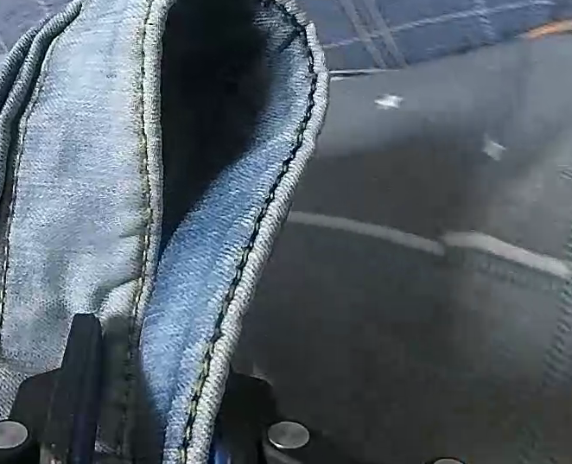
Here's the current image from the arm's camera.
Input: From the camera's point of view, is the surface at (558, 294) more than 3 inches away?
Output: yes
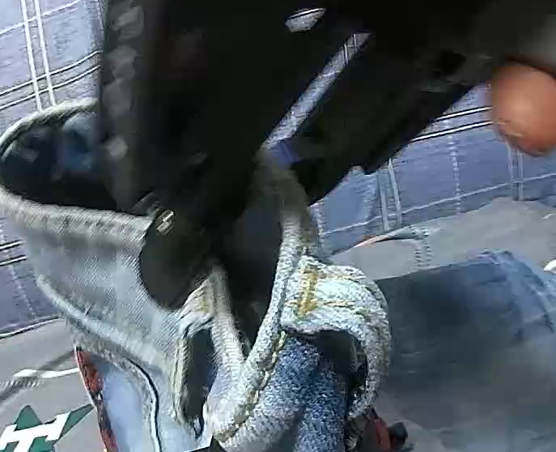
Input: From the camera's point of view, is the surface at (126, 142) more than 1 inch away?
Output: yes
